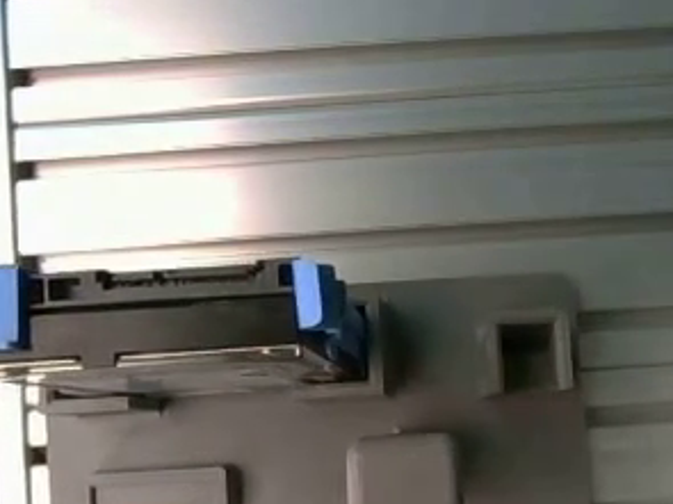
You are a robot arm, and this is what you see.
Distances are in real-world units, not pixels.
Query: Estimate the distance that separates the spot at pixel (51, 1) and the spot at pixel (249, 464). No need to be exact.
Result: Approximately 8 inches.
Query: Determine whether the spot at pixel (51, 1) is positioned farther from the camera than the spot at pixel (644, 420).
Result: Yes.
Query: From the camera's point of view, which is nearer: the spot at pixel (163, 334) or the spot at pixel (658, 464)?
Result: The spot at pixel (163, 334).
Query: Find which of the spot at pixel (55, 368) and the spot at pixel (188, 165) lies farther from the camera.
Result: The spot at pixel (188, 165).
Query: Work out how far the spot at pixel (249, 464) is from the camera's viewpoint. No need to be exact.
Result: Approximately 14 inches.
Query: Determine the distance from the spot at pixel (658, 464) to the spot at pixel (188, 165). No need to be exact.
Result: Approximately 9 inches.
